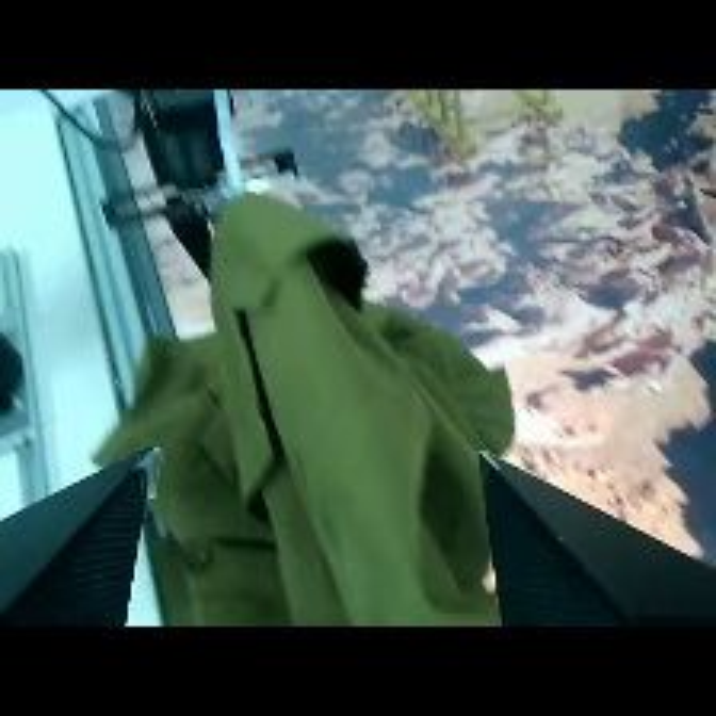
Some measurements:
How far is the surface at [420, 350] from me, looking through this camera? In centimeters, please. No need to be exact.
62
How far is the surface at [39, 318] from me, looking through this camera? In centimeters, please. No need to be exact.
82
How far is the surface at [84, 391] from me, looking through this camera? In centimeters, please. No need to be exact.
74
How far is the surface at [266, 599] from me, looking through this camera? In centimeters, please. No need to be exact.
54
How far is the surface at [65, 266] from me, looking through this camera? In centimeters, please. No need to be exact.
85
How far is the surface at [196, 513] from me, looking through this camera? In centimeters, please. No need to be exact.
59
